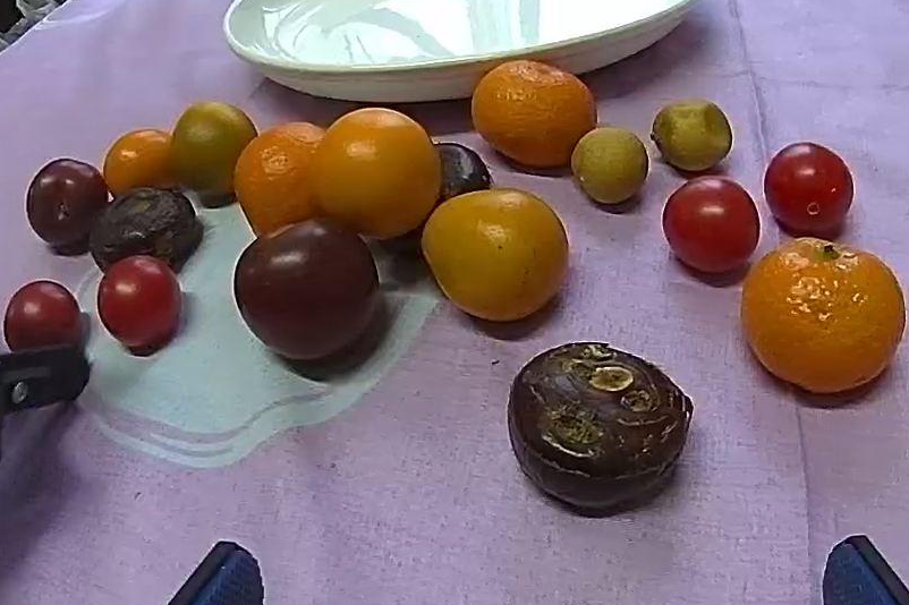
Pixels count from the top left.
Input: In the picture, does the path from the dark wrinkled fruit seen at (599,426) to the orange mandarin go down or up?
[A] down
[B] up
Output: B
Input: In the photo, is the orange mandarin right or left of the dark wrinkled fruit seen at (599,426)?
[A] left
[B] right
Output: B
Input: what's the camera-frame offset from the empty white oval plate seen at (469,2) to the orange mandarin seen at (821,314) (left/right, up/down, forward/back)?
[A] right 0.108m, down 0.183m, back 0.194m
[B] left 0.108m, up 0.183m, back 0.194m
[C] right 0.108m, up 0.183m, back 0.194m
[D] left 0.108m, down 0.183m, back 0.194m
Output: A
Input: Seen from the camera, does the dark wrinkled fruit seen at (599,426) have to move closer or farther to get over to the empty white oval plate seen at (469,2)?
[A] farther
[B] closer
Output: A
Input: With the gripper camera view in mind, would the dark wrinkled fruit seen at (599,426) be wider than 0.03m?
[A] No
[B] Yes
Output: B
